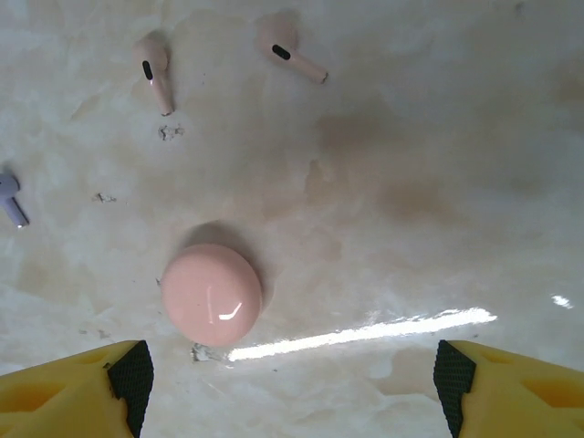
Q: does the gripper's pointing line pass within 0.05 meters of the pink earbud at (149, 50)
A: no
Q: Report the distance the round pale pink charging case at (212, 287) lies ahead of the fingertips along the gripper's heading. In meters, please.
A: 0.066
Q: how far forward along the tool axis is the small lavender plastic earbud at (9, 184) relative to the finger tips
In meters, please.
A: 0.120
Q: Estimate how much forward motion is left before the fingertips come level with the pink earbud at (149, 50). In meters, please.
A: 0.116
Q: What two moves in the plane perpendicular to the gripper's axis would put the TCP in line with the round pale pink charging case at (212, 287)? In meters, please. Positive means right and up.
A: -0.037, -0.025
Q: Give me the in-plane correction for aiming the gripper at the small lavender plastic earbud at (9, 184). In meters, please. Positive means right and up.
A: -0.158, +0.005
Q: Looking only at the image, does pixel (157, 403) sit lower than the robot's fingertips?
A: yes
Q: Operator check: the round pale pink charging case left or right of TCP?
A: left
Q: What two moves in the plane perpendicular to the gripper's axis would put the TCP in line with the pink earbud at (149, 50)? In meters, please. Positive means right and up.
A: -0.067, +0.073
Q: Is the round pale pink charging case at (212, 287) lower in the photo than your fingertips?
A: no
